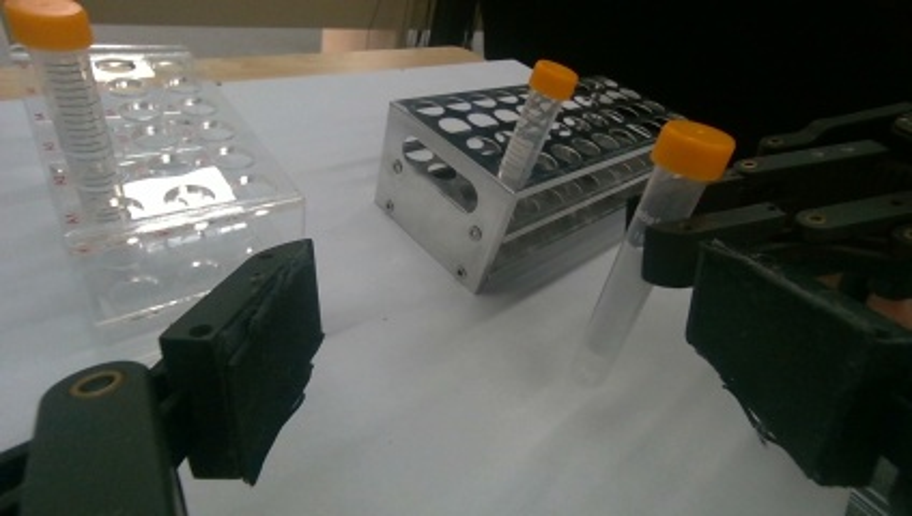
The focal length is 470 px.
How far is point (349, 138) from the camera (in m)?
0.38
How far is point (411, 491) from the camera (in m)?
0.18
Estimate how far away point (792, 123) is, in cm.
91.1
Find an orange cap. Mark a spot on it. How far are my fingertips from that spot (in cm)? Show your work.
Where the fingertips would meet: pixel (496, 266), depth ≈ 11.2 cm
Orange cap: pixel (691, 151), depth ≈ 13.3 cm
Forward = object depth − fingertip depth = 13.3 − 11.2 = 2.1 cm
Right of the fingertips ≈ 5.8 cm
Down from the fingertips ≈ -3.2 cm
Distance = √(forward² + right² + down²) = √(2.1² + 5.8² + (-3.2)²) = 6.9 cm
